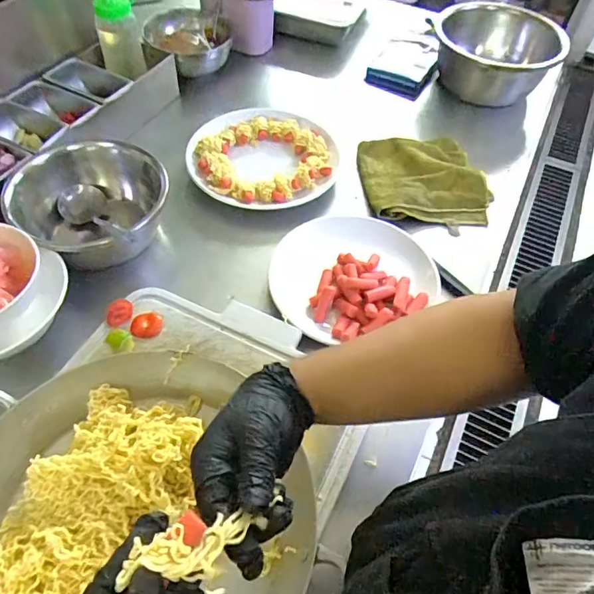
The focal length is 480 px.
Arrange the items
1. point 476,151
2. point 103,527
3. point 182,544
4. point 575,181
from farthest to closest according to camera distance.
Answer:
point 575,181
point 476,151
point 103,527
point 182,544

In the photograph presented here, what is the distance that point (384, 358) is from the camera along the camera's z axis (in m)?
0.402

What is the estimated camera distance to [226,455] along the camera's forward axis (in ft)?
1.079

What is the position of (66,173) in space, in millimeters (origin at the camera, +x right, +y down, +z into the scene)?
(-349, -187, 730)

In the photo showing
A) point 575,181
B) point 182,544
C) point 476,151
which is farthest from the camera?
point 575,181

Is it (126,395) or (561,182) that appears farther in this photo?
(561,182)

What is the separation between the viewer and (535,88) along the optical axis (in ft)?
3.047

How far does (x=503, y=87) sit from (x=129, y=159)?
0.710m

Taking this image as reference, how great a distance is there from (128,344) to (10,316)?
0.461 ft

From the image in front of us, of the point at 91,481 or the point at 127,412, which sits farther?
the point at 127,412

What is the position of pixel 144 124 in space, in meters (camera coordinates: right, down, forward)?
(-0.297, -0.336, 0.942)

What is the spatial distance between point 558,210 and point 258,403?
2608 millimetres

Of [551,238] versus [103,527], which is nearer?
[103,527]

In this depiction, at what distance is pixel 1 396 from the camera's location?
470 millimetres

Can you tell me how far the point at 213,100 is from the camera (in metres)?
1.174

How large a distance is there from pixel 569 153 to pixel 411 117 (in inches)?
65.86

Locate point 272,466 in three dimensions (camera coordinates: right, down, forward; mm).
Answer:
(-16, 112, 320)

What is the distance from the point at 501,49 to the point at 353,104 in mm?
342

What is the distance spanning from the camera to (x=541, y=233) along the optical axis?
2.544 m

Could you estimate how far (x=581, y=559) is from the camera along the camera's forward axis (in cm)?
19.3

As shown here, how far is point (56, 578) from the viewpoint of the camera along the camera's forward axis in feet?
1.337

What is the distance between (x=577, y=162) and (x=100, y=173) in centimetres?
230.9

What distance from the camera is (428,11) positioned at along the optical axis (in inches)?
47.02
